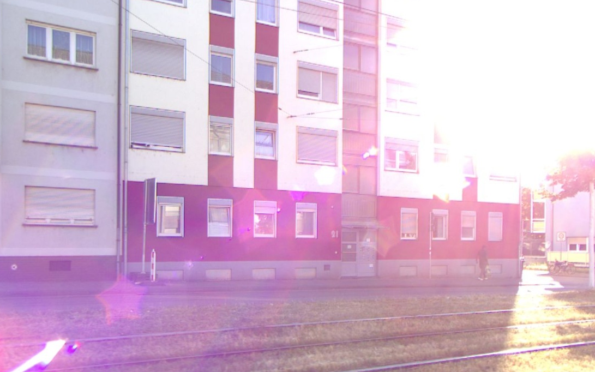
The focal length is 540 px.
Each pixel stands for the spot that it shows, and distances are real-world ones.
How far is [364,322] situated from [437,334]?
133cm

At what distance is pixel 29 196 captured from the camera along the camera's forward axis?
57.5ft

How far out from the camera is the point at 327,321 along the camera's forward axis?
8993 mm

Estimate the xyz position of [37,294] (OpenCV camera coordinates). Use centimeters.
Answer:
(-682, 271, 1318)

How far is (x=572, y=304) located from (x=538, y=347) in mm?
6539

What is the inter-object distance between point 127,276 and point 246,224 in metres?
5.68

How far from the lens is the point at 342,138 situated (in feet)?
94.5

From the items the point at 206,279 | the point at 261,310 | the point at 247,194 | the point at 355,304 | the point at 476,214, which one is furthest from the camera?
the point at 476,214

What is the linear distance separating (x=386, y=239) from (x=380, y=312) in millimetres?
16873

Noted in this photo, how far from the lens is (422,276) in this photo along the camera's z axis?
2598cm

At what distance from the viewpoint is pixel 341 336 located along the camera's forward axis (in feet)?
25.4

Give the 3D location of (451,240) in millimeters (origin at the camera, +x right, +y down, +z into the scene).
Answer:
(7916, 2809, 29497)

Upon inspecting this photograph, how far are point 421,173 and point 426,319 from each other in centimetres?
1963

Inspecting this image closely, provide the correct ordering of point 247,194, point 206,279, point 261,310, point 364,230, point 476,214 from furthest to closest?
point 476,214
point 364,230
point 247,194
point 206,279
point 261,310

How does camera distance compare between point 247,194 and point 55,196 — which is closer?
point 55,196

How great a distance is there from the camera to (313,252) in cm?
2436

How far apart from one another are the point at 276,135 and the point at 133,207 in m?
7.10

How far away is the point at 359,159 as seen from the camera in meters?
27.9

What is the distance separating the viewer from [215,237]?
2156cm

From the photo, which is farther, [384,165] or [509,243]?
[509,243]

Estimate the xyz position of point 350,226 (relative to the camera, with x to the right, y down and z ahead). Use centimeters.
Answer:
(243, 184, 2586)

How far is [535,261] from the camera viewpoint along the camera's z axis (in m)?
47.3

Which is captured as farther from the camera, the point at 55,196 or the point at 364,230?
the point at 364,230
